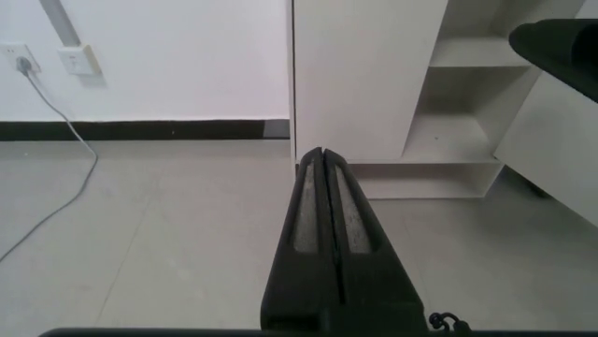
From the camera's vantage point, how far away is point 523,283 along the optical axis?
0.669 metres

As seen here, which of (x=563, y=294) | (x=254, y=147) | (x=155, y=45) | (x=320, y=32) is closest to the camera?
(x=320, y=32)

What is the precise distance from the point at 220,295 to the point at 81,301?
28.7 cm

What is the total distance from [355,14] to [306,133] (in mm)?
250

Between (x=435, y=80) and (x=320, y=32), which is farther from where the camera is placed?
(x=435, y=80)

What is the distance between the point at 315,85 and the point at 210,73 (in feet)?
1.327

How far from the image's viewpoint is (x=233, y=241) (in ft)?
2.407

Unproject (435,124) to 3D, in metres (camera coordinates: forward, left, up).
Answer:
(0.819, -0.375, 0.130)

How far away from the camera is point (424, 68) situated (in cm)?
56.8

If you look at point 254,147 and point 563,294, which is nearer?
point 563,294

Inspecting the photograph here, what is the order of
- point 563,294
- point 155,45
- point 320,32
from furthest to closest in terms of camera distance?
point 155,45 > point 563,294 > point 320,32

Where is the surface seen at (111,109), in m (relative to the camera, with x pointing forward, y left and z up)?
(0.925, 0.562, 0.195)

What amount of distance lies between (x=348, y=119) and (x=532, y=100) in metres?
0.383

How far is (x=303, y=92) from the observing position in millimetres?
598

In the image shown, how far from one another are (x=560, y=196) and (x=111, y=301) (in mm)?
966

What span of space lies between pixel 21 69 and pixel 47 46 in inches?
4.06

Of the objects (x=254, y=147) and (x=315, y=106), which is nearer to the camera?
(x=315, y=106)

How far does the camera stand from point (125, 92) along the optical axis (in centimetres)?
89.0

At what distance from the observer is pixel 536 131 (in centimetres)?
64.4

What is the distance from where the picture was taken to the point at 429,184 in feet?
2.752

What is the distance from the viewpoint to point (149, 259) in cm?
69.7

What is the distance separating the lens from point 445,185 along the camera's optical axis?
2.744 feet

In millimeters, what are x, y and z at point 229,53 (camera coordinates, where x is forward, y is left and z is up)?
(826, 182, 323)
